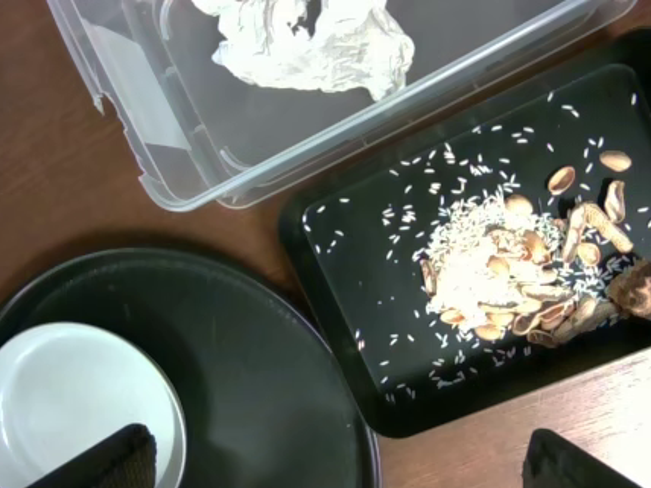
In camera coordinates, the pale plate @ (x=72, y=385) has a depth of 41.5 cm.
The left/right displacement of the pale plate relative to the tool tip is 22.5 cm left.
